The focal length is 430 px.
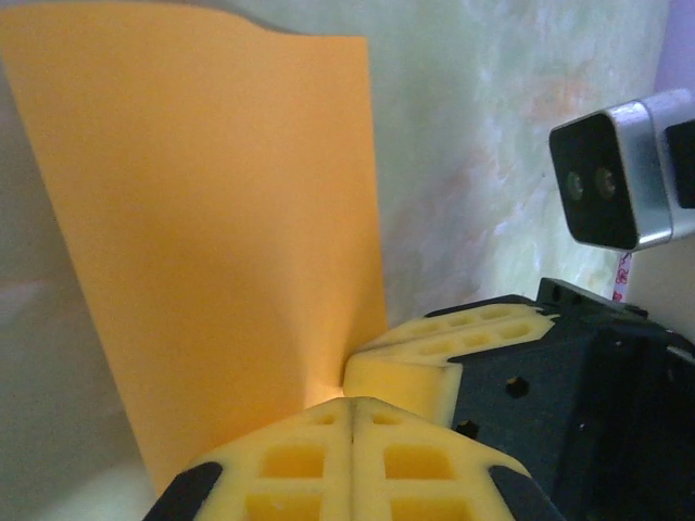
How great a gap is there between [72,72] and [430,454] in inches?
3.37

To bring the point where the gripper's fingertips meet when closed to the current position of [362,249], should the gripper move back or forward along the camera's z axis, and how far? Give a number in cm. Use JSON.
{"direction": "forward", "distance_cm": 3.8}

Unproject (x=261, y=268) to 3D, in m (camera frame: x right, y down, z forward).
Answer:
(-0.021, 0.002, 0.105)

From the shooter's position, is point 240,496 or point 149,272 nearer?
point 240,496

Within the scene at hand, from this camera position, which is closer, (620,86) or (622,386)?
(622,386)

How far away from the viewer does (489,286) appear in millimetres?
219

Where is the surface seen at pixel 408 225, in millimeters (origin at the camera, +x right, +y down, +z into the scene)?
(22, -12, 151)

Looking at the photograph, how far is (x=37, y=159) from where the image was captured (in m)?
0.067

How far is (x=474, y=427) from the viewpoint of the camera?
113 millimetres

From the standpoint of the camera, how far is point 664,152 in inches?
4.37

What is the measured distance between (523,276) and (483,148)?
0.106 metres

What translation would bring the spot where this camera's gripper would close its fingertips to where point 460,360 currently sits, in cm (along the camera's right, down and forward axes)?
(2.9, -0.3, 1.7)

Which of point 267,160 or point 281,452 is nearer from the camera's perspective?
point 281,452

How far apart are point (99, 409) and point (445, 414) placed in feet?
0.262

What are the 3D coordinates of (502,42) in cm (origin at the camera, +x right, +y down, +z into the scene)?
(6.5, -9.2, 17.8)

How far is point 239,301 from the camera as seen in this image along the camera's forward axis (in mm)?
102

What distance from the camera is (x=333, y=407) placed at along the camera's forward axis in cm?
8.4

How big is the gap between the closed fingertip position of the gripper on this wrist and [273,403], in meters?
0.032

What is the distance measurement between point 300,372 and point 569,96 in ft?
0.789

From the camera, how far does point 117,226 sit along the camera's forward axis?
0.256ft

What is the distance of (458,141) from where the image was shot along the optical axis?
16.6 centimetres

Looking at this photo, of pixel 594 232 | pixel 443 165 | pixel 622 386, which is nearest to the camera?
pixel 622 386

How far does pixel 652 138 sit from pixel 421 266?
82mm

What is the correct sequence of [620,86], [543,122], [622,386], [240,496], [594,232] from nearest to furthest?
[240,496] → [622,386] → [594,232] → [543,122] → [620,86]

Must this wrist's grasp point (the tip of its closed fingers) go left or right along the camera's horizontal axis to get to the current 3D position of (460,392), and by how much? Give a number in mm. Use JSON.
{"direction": "right", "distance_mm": 28}

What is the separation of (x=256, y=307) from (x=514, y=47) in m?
0.165

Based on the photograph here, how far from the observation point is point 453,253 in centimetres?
18.1
